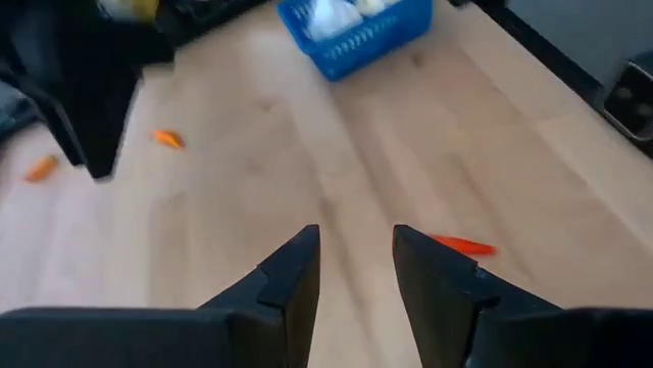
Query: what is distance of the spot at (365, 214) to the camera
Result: It's 27.6 centimetres away.
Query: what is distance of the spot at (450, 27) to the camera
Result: It's 34.9 centimetres away.
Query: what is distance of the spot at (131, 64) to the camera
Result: It's 16.4 centimetres away.
